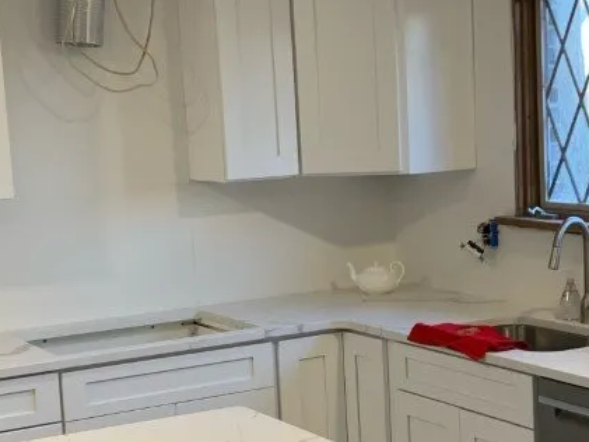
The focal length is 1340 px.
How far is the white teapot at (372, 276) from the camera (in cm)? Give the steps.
Edges: (349, 276), (404, 273)
True span ≈ 20.5 cm
Apparent span = √((404 - 349)² + (276 - 273)²) = 55 px
Distance = focal length · true span / apparent span = 1340 · 20.5 / 55 = 499.5 cm
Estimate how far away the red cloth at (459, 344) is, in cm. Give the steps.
Edges: (407, 341), (524, 344)
True span ≈ 35.4 cm
Apparent span = √((524 - 407)² + (344 - 341)²) = 117 px
Distance = focal length · true span / apparent span = 1340 · 35.4 / 117 = 405.4 cm
